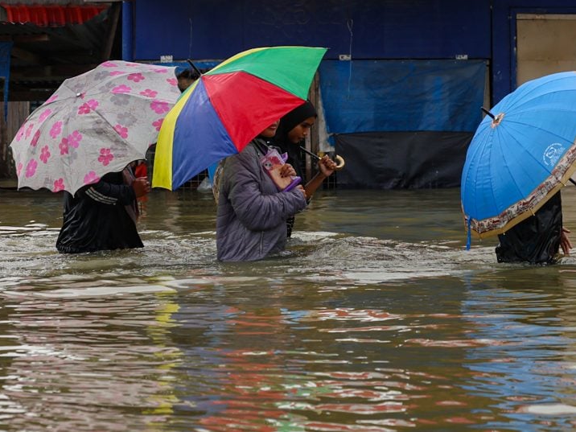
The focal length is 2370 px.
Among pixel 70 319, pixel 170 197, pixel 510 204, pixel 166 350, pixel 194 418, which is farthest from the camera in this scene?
pixel 170 197

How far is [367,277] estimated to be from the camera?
15116mm

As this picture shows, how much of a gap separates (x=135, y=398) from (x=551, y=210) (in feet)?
24.3

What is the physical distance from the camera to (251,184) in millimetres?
16023

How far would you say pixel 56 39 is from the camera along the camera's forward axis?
37936mm

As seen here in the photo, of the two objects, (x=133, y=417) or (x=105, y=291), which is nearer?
(x=133, y=417)

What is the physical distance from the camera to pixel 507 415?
7866 millimetres

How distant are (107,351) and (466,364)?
1.71 meters

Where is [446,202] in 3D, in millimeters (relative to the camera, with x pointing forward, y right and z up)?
(29815, 1988, 172)

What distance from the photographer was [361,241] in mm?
19351

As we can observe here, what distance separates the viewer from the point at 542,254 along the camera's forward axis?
15.7 metres

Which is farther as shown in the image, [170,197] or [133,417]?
[170,197]

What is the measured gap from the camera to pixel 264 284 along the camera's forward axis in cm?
1459

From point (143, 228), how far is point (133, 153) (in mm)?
6835

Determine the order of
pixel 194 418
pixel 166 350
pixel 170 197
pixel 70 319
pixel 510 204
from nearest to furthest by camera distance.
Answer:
pixel 194 418 → pixel 166 350 → pixel 70 319 → pixel 510 204 → pixel 170 197

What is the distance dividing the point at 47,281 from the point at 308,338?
4.75m

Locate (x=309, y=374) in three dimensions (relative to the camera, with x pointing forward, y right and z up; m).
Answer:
(9.25, 0.08, -0.62)

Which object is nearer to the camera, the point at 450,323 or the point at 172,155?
the point at 450,323

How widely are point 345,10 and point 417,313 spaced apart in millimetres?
25164

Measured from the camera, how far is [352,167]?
37330 mm

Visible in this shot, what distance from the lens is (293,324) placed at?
38.3 ft

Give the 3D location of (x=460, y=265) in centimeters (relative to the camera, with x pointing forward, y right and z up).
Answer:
(1621, 118, -34)

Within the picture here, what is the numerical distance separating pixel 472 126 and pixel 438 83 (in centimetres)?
87
